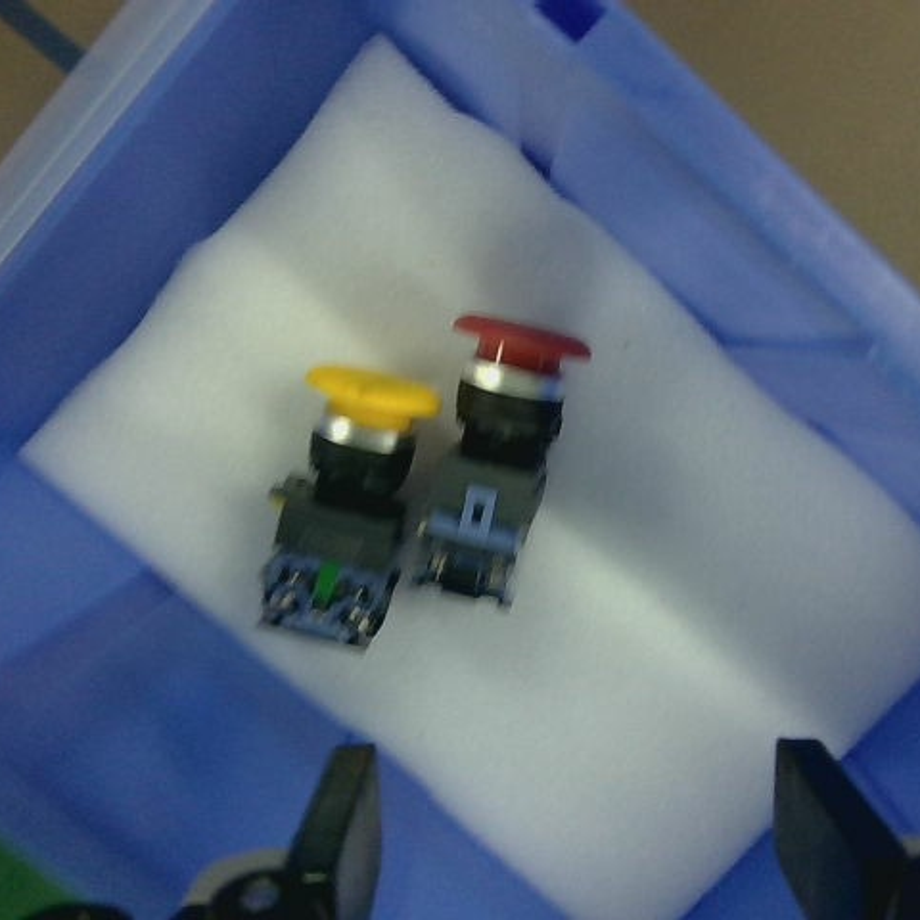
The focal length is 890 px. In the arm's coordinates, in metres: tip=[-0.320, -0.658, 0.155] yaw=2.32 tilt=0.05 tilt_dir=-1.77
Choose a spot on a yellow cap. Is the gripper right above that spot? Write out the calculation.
Yellow cap: pixel (378, 401)
Spot straight below the gripper: (557, 614)
Offset right in the image ≈ -0.048 m
Offset up in the image ≈ 0.069 m
Image right, in the arm's axes = (cos(yaw), sin(yaw)) = (cos(2.32), sin(2.32)) = (-0.681, 0.732)
Image up, in the arm's axes = (-sin(yaw), cos(yaw)) = (-0.732, -0.681)
Move = offset right × image right + offset up × image up = -0.048 × (-0.681, 0.732) + 0.069 × (-0.732, -0.681) = (-0.018, -0.082) m
Target = tip + move = (-0.320, -0.658) + (-0.018, -0.082) = (-0.338, -0.740) m
Distance to move = √((-0.018)² + (-0.082)²) = 0.084 m
Lined up (within 0.02 m)? 0.084 ≥ 0.02, so no
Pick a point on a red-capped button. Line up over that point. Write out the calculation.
Red-capped button: pixel (524, 345)
Spot straight below the gripper: (557, 614)
Offset right in the image ≈ -0.009 m
Offset up in the image ≈ 0.083 m
Image right, in the arm's axes = (cos(yaw), sin(yaw)) = (cos(2.32), sin(2.32)) = (-0.681, 0.732)
Image up, in the arm's axes = (-sin(yaw), cos(yaw)) = (-0.732, -0.681)
Move = offset right × image right + offset up × image up = -0.009 × (-0.681, 0.732) + 0.083 × (-0.732, -0.681) = (-0.055, -0.063) m
Target = tip + move = (-0.320, -0.658) + (-0.055, -0.063) = (-0.375, -0.721) m
Distance to move = √((-0.055)² + (-0.063)²) = 0.084 m
Lined up before the move (within 0.02 m)? 0.084 ≥ 0.02, so no
